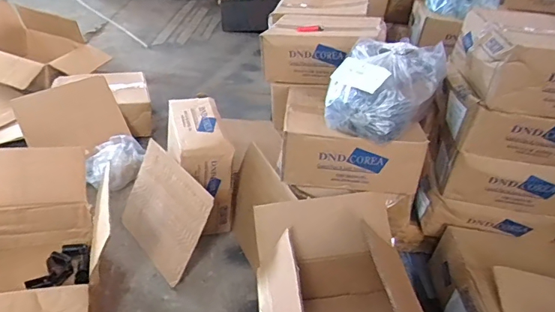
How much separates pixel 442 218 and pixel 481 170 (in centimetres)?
16.3

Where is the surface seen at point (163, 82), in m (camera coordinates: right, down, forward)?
(-0.556, -0.358, 2.118)

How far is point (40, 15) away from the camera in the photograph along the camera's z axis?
76.18 inches

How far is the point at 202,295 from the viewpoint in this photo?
1057 millimetres

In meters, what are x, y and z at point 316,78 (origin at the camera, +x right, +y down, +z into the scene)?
(0.108, -0.214, 1.192)

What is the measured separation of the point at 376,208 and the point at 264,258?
0.283 metres

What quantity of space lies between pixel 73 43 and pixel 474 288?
74.68 inches

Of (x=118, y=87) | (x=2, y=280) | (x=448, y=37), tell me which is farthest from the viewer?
(x=118, y=87)

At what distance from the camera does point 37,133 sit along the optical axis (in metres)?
1.391

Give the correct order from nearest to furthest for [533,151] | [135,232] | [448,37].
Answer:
[533,151] < [135,232] < [448,37]

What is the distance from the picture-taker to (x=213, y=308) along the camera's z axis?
40.37 inches

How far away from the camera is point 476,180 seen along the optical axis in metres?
0.962

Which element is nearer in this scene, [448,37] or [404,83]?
[404,83]

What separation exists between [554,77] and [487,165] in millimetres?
222

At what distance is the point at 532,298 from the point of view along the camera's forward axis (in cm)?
89.0

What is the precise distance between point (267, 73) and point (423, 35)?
644 millimetres

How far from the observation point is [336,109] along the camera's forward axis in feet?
3.095

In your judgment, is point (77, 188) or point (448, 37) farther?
point (448, 37)

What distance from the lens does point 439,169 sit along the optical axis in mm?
1069

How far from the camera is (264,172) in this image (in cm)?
110.4

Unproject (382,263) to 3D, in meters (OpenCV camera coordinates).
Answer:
(0.201, 0.205, 0.827)

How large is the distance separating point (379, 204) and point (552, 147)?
0.364 metres

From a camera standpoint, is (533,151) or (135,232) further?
(135,232)
